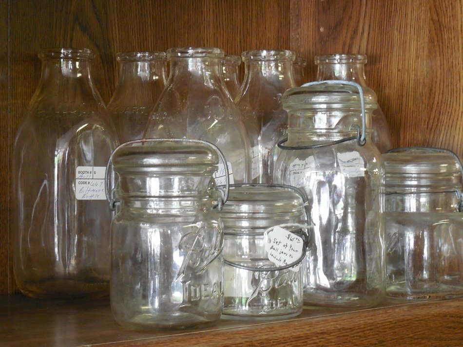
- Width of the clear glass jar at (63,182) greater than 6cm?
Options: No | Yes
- Yes
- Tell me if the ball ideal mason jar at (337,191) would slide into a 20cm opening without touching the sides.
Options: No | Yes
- Yes
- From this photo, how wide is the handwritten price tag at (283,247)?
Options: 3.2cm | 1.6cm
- 3.2cm
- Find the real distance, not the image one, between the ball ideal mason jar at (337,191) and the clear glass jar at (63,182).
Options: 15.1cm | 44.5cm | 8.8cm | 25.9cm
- 25.9cm
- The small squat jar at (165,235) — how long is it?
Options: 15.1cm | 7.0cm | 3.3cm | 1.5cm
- 15.1cm
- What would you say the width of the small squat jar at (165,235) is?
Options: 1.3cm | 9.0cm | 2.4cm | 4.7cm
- 9.0cm
